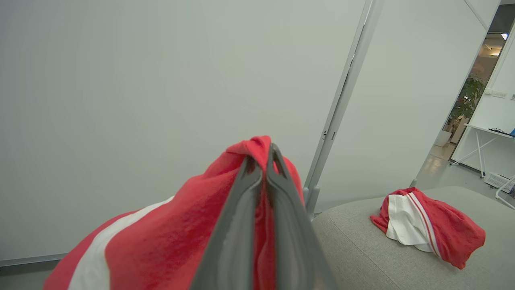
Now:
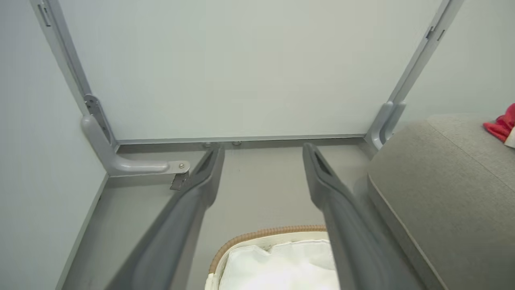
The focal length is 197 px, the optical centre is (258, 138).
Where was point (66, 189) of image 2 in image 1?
out of view
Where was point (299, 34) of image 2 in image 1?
[218, 141]
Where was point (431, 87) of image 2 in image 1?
[335, 172]
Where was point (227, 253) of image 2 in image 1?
out of view
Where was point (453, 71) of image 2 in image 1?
[349, 160]
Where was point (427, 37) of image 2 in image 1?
[323, 137]
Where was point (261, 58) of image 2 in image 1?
[183, 162]
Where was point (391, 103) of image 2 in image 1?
[307, 189]
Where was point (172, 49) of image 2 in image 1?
[84, 158]
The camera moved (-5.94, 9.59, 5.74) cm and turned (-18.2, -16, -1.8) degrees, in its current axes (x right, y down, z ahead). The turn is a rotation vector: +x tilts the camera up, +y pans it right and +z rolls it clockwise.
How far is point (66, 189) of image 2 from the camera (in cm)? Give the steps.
Match in image 1: out of view, so can't triangulate
Depth by eye: about 35.7 cm
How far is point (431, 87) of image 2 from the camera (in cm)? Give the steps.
Match in image 1: (335, 172)
Lens distortion: too large to triangulate
Depth by eye: about 71.5 cm
